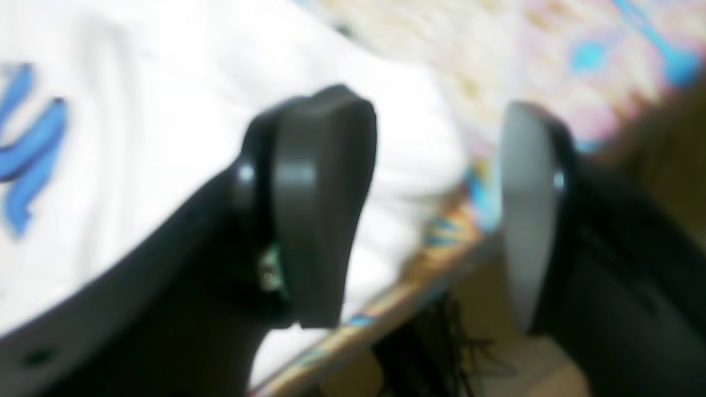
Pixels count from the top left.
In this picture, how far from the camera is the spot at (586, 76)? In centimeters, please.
roughly 19.2 cm
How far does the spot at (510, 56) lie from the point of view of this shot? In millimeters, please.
roughly 204 mm
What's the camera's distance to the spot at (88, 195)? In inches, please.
roughly 11.8 in
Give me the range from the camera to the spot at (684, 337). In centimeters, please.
roughly 5.8 cm
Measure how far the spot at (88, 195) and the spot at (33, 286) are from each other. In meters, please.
roughly 0.062 m
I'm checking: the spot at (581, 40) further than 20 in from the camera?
nope
